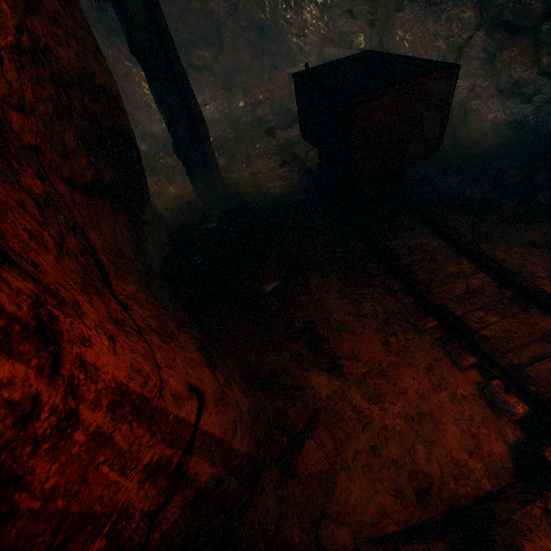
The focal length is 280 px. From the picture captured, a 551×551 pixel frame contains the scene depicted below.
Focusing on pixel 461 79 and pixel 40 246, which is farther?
pixel 461 79

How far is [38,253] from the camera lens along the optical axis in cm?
99

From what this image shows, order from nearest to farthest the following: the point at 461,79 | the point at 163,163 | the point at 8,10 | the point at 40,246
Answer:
the point at 40,246, the point at 8,10, the point at 461,79, the point at 163,163

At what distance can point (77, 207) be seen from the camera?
1717 mm

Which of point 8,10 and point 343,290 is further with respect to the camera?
point 343,290

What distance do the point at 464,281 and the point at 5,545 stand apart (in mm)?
3157

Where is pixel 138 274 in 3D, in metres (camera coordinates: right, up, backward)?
(-1.08, 0.01, -2.17)

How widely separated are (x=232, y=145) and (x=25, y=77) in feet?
17.3

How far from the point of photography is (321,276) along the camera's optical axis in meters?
3.00

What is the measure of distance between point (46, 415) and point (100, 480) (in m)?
0.36

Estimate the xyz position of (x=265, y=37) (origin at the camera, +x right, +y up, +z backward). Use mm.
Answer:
(-270, 6501, -7523)

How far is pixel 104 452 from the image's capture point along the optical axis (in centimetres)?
94

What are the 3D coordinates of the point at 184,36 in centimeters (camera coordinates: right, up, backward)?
(-232, 610, -704)

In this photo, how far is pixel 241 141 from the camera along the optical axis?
6.17m

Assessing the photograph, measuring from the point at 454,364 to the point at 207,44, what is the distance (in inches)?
357

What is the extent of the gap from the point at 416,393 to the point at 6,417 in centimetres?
217

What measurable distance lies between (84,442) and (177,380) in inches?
18.2

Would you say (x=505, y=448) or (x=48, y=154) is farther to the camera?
(x=505, y=448)

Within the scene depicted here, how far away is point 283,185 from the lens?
472 cm

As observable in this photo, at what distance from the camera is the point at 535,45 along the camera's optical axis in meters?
3.62

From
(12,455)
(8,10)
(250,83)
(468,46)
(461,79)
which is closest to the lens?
(12,455)

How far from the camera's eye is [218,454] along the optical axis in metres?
1.44

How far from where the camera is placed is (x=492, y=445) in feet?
5.74
